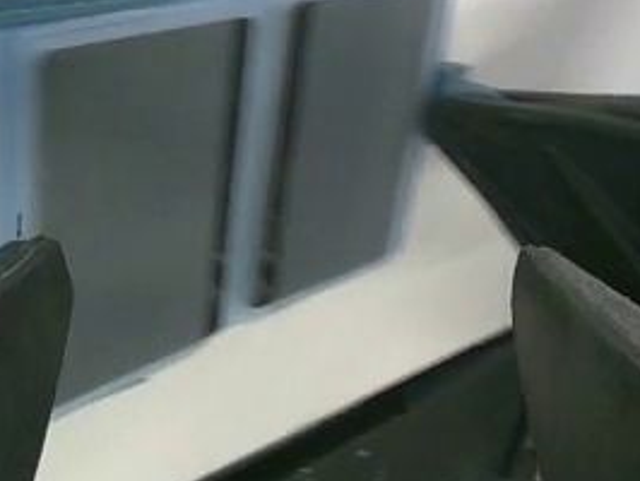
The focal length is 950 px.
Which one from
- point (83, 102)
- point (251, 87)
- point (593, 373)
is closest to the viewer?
point (593, 373)

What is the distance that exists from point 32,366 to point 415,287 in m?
0.21

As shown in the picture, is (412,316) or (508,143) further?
(412,316)

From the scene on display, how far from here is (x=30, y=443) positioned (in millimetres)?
136

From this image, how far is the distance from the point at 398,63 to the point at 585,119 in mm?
52

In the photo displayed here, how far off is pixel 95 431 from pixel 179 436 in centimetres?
3.3

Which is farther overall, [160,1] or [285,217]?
[285,217]

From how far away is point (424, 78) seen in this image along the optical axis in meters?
0.27

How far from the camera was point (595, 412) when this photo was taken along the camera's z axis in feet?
0.35

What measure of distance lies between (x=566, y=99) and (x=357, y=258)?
0.254 ft

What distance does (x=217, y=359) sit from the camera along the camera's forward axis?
0.27 meters

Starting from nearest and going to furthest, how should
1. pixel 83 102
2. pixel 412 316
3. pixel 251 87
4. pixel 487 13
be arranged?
pixel 83 102, pixel 251 87, pixel 487 13, pixel 412 316

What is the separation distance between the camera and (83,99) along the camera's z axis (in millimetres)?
186

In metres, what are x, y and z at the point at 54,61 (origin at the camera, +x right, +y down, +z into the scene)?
(-0.051, -0.034, 0.178)

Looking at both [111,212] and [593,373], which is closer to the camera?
[593,373]

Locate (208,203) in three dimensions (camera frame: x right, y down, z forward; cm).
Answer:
(-2.7, -0.9, 22.5)

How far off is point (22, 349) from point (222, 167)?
99 millimetres

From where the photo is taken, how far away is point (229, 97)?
21.4cm

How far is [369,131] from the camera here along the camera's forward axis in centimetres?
25.9

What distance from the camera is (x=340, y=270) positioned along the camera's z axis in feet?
0.93

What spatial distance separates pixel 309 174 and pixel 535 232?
0.213 feet

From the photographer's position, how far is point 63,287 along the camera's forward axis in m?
0.15

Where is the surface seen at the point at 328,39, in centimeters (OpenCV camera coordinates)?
(0.2, -5.0, 23.0)
